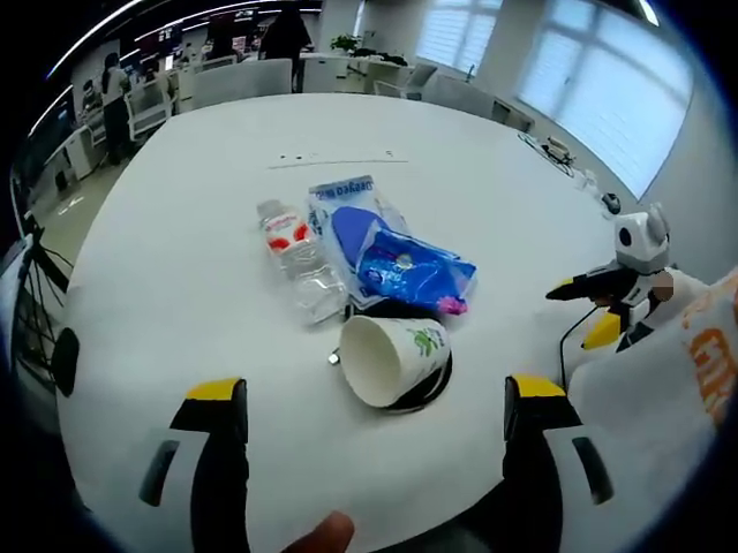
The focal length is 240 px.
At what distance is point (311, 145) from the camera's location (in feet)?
1.514

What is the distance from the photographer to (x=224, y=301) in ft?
0.771

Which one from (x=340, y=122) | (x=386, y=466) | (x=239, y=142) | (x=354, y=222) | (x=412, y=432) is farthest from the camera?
(x=340, y=122)

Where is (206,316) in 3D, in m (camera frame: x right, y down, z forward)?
(-0.188, 0.047, 0.220)

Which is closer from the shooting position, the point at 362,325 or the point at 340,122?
the point at 362,325

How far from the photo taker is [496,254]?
1.213 ft

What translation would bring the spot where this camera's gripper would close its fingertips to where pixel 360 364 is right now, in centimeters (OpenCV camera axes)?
(-1.0, 2.4, 6.4)

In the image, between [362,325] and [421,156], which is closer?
[362,325]

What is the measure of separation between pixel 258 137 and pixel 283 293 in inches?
17.05

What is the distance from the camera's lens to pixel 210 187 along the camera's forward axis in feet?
1.107

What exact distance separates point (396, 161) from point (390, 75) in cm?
302.5

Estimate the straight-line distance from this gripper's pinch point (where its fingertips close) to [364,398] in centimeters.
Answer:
7.1

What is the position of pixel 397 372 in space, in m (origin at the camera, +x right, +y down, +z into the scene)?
(0.014, 0.068, 0.156)

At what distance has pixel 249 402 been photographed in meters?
0.183

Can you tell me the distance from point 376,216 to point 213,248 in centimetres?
23.3

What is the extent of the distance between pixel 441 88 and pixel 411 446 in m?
1.635

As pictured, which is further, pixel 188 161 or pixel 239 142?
pixel 239 142

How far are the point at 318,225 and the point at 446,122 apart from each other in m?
0.773

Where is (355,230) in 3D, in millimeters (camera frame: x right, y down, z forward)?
(-27, -56, 319)

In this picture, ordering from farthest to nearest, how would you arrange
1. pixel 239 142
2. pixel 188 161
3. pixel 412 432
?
pixel 239 142
pixel 188 161
pixel 412 432

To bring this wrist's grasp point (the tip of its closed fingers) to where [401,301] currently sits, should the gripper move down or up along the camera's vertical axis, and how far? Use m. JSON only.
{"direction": "up", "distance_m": 0.022}

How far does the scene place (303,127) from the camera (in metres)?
0.520

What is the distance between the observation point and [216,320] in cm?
22.0

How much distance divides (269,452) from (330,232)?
27.0cm

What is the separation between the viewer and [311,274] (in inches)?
9.02

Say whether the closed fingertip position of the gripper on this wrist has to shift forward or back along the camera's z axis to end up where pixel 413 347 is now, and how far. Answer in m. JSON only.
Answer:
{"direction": "forward", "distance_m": 0.046}

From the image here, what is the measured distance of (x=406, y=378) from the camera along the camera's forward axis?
15.9 cm
